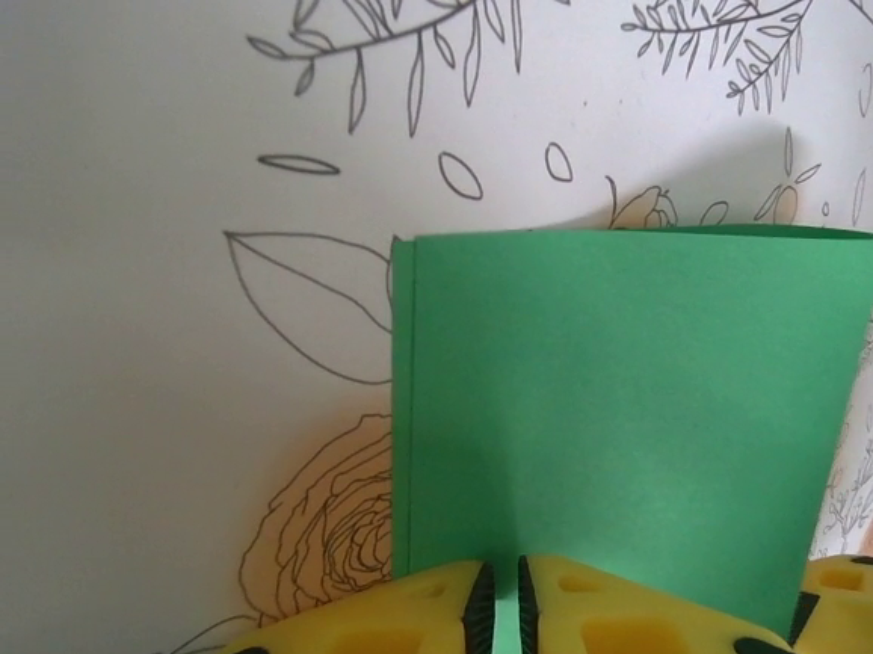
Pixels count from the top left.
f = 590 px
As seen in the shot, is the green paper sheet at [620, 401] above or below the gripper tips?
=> Above.
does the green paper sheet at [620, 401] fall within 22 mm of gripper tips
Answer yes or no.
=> No.
